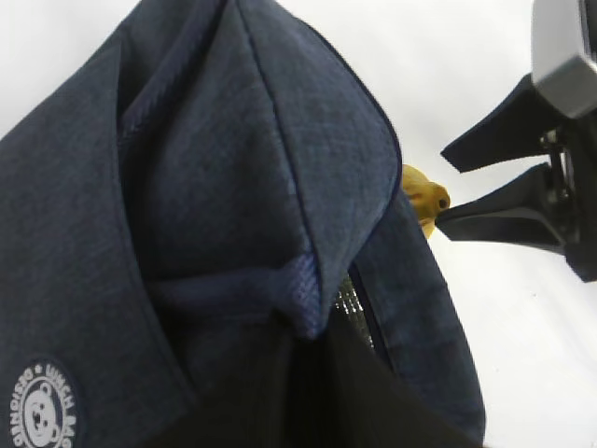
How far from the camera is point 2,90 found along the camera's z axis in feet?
1.13

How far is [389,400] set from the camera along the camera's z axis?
7.5 centimetres

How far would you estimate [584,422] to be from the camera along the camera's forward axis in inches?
14.82

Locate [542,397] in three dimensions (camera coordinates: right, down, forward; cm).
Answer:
(19.9, 15.3, 37.7)

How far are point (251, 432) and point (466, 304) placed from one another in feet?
1.20

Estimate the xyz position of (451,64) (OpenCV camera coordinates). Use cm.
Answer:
(16.5, -15.4, 49.5)

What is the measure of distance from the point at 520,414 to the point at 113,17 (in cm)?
46.7

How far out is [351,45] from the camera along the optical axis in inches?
18.27

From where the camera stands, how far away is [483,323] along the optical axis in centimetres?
39.0

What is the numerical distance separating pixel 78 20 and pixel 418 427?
42.0cm

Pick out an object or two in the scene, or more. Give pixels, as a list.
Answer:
- navy lunch bag (187, 204)

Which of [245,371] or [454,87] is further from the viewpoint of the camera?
[454,87]

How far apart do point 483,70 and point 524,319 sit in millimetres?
269

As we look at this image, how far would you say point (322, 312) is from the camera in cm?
9.9

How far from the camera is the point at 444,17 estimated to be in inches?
20.54

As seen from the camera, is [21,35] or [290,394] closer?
[290,394]

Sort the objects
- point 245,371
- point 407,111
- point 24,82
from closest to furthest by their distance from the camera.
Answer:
point 245,371
point 24,82
point 407,111

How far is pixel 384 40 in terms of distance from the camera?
1.572 feet
